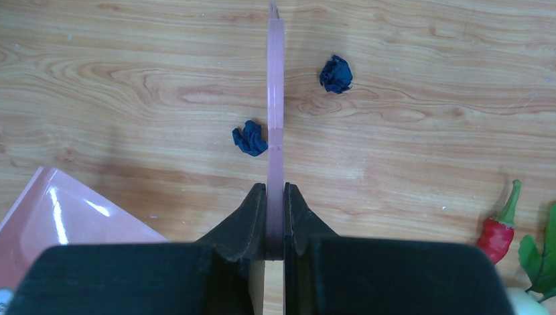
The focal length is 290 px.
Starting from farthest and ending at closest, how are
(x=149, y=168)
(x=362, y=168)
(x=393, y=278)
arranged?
1. (x=149, y=168)
2. (x=362, y=168)
3. (x=393, y=278)

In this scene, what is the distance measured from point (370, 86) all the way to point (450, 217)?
166 mm

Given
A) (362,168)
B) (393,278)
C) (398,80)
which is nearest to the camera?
(393,278)

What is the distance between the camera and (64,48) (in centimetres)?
31.0

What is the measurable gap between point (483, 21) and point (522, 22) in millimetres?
33

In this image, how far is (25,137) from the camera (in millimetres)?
336

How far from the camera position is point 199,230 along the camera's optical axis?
13.44 inches

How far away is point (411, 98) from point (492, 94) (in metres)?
0.077

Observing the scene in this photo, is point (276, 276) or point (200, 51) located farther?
point (276, 276)

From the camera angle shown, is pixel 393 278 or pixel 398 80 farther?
pixel 398 80

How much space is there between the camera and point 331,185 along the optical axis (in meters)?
0.315

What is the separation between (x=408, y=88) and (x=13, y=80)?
437 millimetres

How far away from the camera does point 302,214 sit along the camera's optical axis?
3.94 inches

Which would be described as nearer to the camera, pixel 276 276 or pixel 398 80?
pixel 398 80

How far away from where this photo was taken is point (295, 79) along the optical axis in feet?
0.970

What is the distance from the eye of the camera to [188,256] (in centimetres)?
3.9

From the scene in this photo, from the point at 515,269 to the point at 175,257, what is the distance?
40.6cm

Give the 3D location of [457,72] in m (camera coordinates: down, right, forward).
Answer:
(-0.083, 0.175, 0.281)

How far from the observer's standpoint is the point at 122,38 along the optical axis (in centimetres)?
30.2

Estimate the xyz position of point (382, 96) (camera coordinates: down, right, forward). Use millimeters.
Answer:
(-61, 105, 291)

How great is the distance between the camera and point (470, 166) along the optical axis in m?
0.298

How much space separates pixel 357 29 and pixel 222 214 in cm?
24.6

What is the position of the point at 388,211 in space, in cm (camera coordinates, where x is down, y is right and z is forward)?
(5.9, 12.0, 31.6)
